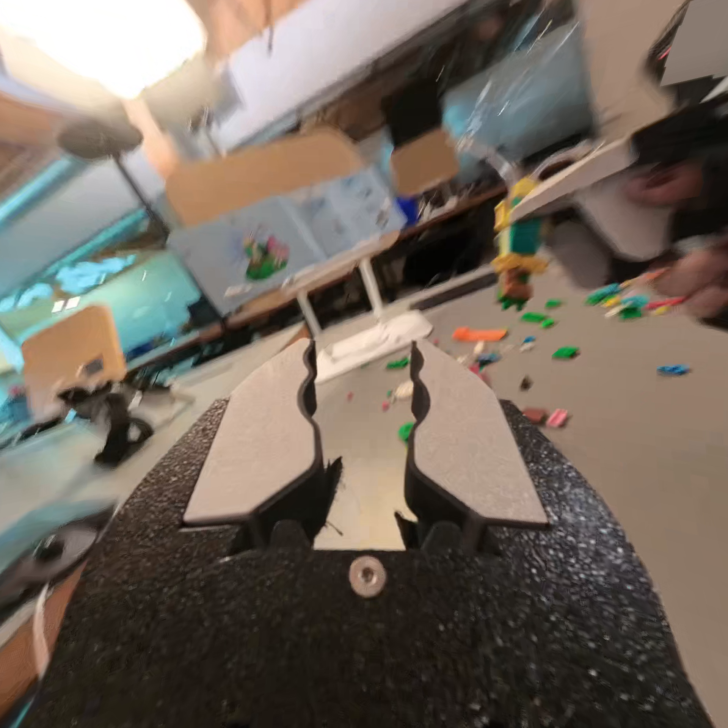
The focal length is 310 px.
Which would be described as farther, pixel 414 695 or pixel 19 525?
pixel 19 525

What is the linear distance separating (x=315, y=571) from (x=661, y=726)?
0.047 metres

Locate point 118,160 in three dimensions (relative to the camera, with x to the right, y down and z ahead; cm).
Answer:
(-132.7, -110.1, 165.4)

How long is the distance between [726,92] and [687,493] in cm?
18.6

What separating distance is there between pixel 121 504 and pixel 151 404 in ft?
0.739

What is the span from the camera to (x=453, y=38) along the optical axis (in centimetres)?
306.2

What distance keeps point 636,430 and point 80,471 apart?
26.92 inches

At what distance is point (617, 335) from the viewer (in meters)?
0.295

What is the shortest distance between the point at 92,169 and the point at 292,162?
4.822m

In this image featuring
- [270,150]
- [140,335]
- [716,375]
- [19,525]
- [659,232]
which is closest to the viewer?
[659,232]

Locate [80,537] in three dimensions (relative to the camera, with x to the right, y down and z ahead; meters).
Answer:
(-0.235, 0.144, 0.253)

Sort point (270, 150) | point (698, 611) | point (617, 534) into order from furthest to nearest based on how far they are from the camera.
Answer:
point (270, 150) > point (698, 611) > point (617, 534)

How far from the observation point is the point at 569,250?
0.633 feet

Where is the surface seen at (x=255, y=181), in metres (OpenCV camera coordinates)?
(-0.169, -0.284, 0.475)

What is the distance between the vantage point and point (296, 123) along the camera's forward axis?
3.572 meters

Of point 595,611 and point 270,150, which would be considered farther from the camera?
point 270,150

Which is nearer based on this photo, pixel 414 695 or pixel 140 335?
pixel 414 695

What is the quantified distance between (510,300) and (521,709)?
0.175m

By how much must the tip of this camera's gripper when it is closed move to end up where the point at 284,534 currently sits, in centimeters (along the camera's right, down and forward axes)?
(-1.5, 4.2, -8.6)

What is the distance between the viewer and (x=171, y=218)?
3941mm

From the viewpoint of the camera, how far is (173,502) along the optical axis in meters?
0.064

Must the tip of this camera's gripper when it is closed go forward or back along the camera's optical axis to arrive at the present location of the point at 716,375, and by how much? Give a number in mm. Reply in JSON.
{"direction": "forward", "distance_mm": 66}

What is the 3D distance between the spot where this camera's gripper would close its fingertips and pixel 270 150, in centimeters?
51.3

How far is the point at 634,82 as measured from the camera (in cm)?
304.0

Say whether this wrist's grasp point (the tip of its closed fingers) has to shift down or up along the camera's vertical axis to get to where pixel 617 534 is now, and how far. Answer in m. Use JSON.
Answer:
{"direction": "down", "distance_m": 0.042}

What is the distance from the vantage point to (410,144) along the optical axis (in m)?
1.521

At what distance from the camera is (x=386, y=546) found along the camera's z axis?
0.656 feet
